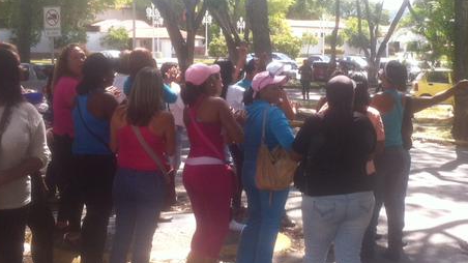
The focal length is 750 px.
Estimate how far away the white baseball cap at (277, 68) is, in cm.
608.6
